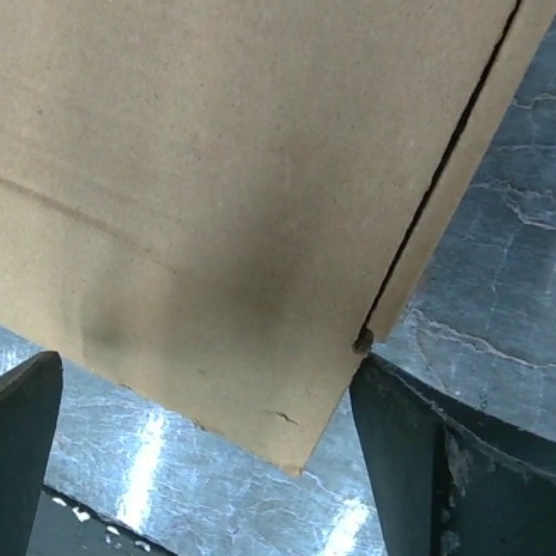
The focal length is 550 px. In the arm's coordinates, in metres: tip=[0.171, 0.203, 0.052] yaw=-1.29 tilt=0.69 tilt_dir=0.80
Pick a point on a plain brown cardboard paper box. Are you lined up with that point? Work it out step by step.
Plain brown cardboard paper box: at (183, 171)
Where the gripper would land if lowered vertically: (203, 366)
Gap right in the picture ≈ 0.002 m
Gap up in the picture ≈ 0.053 m
Picture right, in the arm's axes = (cos(yaw), sin(yaw)) = (cos(-1.29), sin(-1.29)) = (0.277, -0.961)
Picture up, in the arm's axes = (-sin(yaw), cos(yaw)) = (0.961, 0.277)
Move = gap right × picture right + gap up × picture up = 0.002 × (0.277, -0.961) + 0.053 × (0.961, 0.277) = (0.051, 0.013) m
New position = tip + move = (0.171, 0.203) + (0.051, 0.013) = (0.222, 0.216) m
Length of the move = √(0.051² + 0.013²) = 0.053 m
Lined up (within 0.02 m)? 0.053 ≥ 0.02, so no
